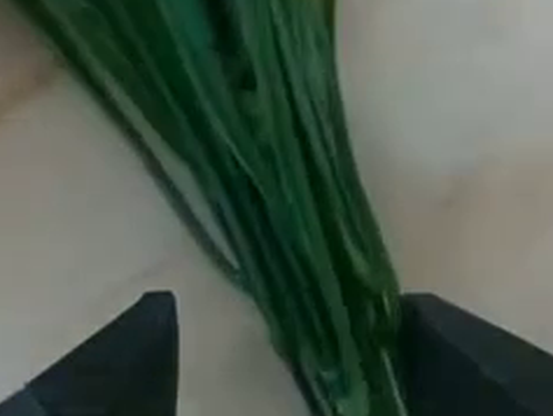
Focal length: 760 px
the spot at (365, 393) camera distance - 11.7 cm.
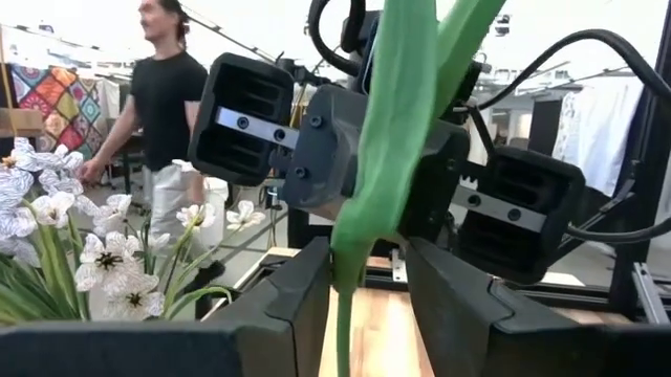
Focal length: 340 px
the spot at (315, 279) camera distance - 7.5 cm.
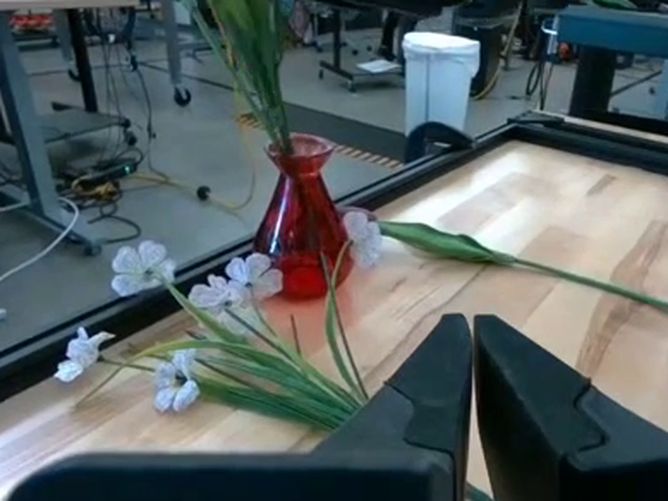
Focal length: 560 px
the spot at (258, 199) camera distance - 265.8 cm.
